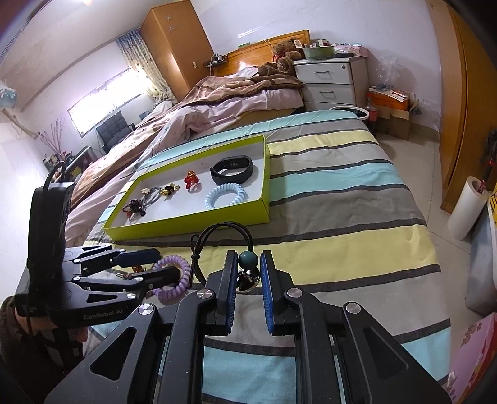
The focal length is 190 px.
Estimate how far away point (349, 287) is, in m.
0.12
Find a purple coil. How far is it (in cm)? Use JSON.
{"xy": [178, 261], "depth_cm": 19.3}
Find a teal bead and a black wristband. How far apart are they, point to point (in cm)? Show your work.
Teal bead: at (247, 260), depth ≈ 11.9 cm
Black wristband: at (239, 162), depth ≈ 28.4 cm
Offset in the image plane ≈ 10.4 cm
Depth offset = 28.4 - 11.9 = 16.5 cm
Straight-line distance = sqrt(offset in the image plane^2 + depth offset^2) = sqrt(10.4^2 + 16.5^2) = 19.5 cm
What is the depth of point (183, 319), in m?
0.06
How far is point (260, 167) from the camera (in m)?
0.28
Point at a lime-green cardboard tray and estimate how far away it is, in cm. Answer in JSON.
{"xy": [251, 212], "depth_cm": 18.9}
